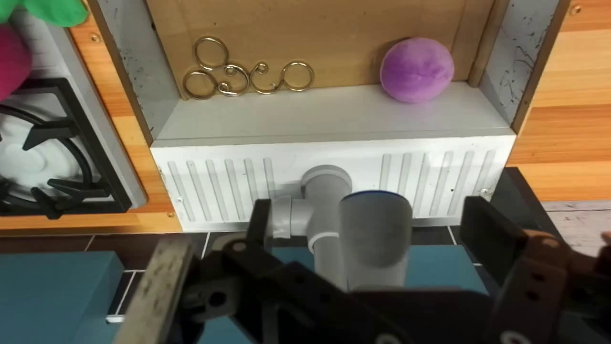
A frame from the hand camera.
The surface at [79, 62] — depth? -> 27.0cm
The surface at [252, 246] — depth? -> 11.5cm
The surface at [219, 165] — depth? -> 33.5cm
